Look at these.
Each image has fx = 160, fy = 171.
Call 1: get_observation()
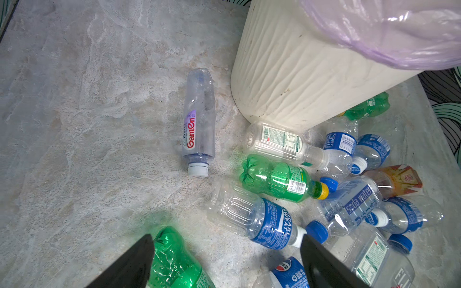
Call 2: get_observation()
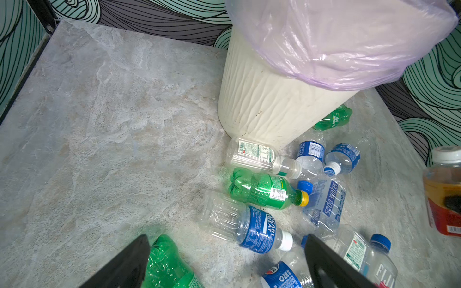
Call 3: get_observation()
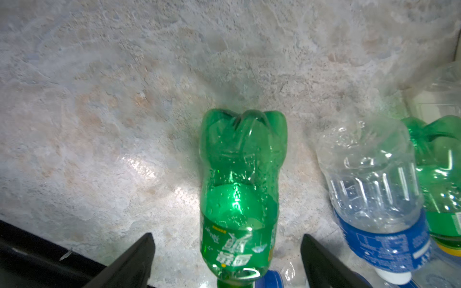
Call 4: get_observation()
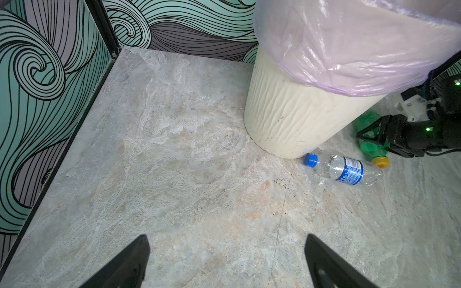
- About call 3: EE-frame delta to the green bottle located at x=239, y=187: 8 mm right, 23 mm up and 17 mm forward
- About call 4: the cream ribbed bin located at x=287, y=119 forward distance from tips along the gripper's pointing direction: 226 mm
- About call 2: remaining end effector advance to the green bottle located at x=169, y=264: 69 mm
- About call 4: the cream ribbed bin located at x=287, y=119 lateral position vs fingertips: 114 mm right
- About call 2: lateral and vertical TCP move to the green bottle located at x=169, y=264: 76 mm left and 141 mm down
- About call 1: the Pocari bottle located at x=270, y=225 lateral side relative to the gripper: right
